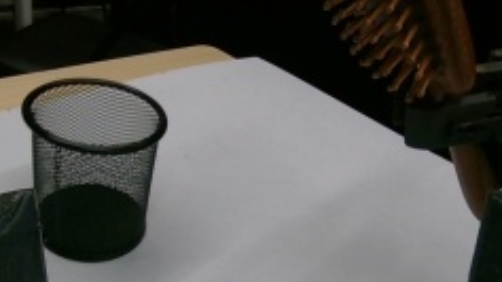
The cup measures 7.7 centimeters across.
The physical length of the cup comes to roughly 12.6 centimeters.
